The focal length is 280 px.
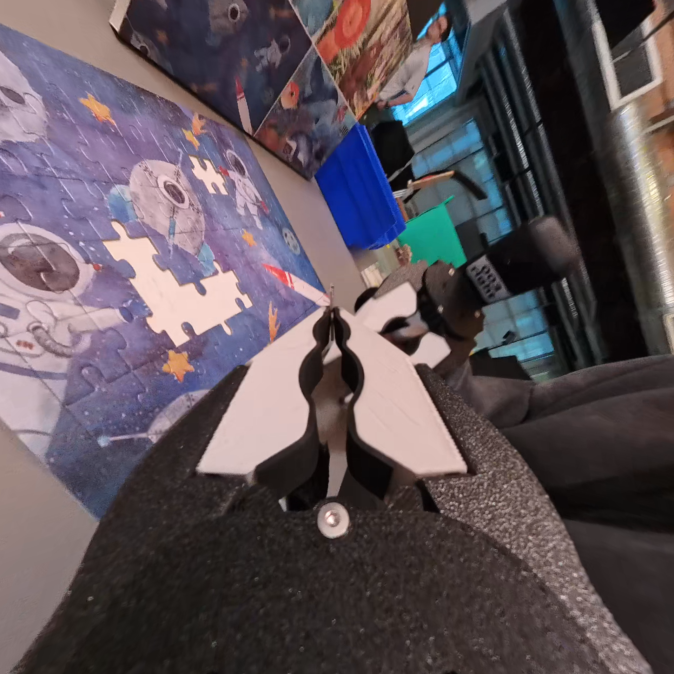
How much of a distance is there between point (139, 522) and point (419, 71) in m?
4.01

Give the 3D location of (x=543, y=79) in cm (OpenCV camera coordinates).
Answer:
(262.0, -326.5, 358.0)

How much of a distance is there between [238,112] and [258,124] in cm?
3.1

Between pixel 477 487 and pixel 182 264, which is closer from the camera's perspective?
pixel 477 487

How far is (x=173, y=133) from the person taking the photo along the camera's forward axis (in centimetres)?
21.5

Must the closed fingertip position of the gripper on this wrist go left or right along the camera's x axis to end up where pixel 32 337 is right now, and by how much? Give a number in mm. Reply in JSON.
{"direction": "left", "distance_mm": 113}

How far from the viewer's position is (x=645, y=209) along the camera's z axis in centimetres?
271.2

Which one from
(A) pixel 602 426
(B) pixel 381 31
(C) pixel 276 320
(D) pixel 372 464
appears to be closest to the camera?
(D) pixel 372 464

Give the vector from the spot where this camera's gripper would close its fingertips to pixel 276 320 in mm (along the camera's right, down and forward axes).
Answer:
(-52, 0, 94)

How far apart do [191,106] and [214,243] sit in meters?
0.15

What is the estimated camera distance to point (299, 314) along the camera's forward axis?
286 millimetres

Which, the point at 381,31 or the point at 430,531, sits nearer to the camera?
the point at 430,531

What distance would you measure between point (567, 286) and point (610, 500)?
18.105 ft

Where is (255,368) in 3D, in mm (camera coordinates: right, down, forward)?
(-27, 10, 93)

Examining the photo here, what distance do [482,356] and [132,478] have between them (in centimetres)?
166.2

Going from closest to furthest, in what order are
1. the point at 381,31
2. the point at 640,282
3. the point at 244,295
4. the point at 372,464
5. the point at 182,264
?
the point at 372,464
the point at 182,264
the point at 244,295
the point at 381,31
the point at 640,282

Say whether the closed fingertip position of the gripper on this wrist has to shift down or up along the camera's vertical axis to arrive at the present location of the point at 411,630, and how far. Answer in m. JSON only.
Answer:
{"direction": "down", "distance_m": 0.056}

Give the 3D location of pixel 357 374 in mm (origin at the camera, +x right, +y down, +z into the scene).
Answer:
(7, 13, 94)

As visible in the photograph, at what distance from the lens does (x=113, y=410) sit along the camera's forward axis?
0.392 ft

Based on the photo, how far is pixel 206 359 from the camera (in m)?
0.17

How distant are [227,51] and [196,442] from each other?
33.6cm

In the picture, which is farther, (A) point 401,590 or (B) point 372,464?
(B) point 372,464

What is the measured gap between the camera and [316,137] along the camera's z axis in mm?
404

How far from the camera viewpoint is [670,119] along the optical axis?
2502 millimetres

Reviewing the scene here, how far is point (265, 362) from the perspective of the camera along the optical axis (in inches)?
3.80

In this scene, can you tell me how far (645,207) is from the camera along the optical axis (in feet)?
8.89

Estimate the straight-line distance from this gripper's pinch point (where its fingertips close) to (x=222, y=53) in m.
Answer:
0.27
